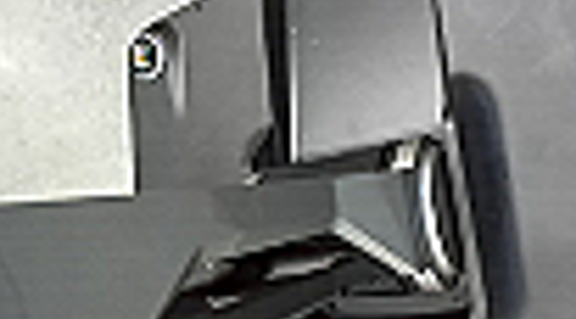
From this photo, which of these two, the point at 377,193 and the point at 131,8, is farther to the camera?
the point at 131,8

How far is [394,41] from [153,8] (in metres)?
0.674

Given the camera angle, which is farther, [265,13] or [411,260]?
[265,13]

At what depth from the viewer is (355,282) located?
315 millimetres

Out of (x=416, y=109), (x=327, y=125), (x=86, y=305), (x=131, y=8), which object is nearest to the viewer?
(x=86, y=305)

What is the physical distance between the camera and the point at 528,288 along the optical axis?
36.3 cm

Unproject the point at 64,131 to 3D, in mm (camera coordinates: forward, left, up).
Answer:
(1212, 507, 61)

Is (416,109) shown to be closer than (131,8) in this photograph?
Yes

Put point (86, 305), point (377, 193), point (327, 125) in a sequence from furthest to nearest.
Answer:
point (327, 125) → point (377, 193) → point (86, 305)

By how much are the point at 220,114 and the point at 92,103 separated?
67.6 cm

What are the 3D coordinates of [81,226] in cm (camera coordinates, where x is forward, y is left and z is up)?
(15.4, 6.1, -2.0)

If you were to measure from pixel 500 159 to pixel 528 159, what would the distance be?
0.068 ft

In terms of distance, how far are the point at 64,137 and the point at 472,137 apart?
1046 millimetres

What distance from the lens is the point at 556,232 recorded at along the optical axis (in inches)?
14.12

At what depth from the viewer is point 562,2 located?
383mm

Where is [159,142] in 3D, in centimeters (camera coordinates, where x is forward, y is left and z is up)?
(63.7, 15.5, 1.9)

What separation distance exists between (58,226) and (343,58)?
17.15 inches

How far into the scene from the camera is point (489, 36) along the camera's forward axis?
41.0 cm

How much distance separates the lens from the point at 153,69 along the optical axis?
64.3 cm

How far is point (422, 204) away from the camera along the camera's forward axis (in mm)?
344

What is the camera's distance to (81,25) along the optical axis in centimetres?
116.8

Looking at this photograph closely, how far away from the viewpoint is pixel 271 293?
0.258 m

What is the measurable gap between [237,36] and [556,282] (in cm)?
41.3
